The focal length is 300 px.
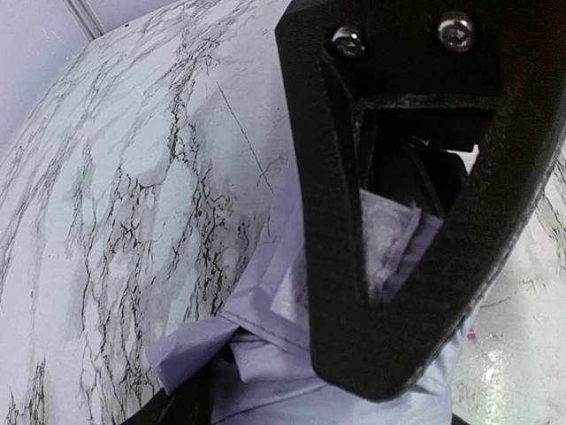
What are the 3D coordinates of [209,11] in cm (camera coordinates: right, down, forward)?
(-10.8, -28.0, 32.9)

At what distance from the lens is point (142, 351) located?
0.127 metres

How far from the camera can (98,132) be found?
0.780 ft

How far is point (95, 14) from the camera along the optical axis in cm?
47.7

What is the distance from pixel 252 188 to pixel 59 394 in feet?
0.572

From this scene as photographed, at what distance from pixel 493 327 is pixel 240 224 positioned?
127mm

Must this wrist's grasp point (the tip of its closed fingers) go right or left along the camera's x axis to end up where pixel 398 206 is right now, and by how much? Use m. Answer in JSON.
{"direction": "right", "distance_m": 0.020}

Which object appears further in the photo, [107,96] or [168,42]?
[168,42]

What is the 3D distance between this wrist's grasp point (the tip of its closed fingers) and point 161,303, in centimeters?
8.0

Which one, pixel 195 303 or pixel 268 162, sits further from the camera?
pixel 268 162

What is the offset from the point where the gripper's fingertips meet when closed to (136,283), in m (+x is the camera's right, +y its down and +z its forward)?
(-0.084, -0.018, 0.053)

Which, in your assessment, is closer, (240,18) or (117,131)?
(117,131)

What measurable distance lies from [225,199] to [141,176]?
0.243ft

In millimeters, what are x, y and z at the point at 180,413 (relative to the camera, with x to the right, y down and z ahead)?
(-29, 53, 66)

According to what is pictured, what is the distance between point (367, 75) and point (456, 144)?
1.26 inches

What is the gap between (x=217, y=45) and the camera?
25.9 centimetres

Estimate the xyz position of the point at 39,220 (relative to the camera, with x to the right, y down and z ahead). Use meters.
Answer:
(-0.221, 0.002, 0.201)

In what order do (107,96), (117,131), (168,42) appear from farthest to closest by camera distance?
(168,42)
(107,96)
(117,131)

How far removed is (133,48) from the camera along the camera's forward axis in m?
0.336

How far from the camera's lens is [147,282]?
145 millimetres

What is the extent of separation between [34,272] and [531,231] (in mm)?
323

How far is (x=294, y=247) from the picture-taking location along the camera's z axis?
5.8 cm

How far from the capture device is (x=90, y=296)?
0.150 metres

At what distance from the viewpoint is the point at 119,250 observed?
16.0 cm

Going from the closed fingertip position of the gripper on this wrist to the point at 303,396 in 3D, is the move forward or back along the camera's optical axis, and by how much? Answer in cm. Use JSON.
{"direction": "back", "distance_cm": 4.0}

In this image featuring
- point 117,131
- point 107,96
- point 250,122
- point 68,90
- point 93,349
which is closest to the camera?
point 93,349
